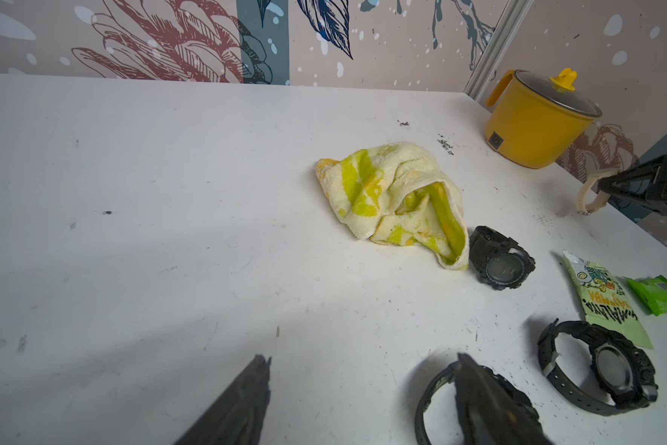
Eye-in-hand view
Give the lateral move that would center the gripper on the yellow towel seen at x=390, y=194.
3.5 cm right
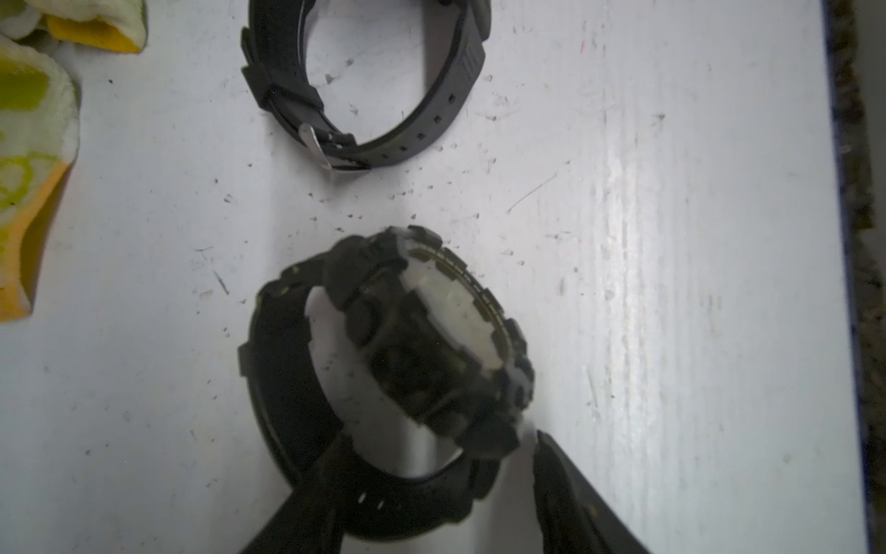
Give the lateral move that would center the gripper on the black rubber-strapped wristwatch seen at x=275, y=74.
5.6 cm left
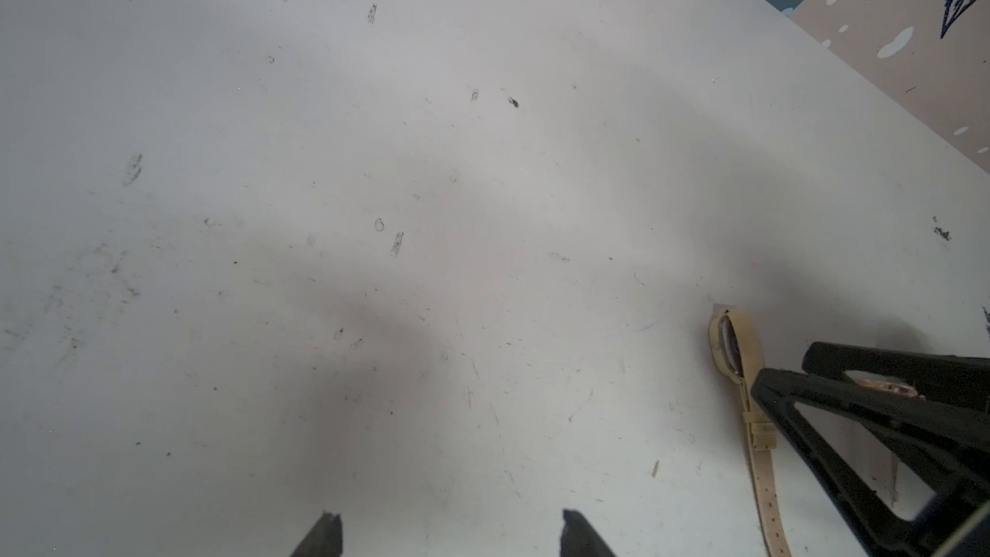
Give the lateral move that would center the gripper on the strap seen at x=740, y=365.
16.1 cm right
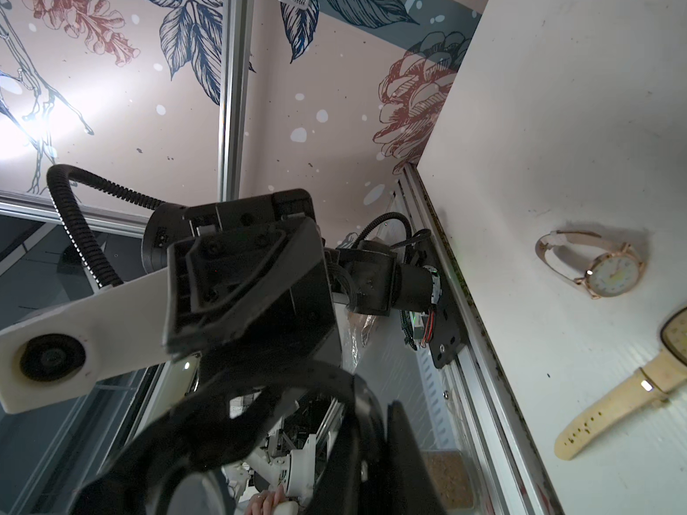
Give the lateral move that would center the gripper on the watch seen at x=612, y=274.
15.7 cm right
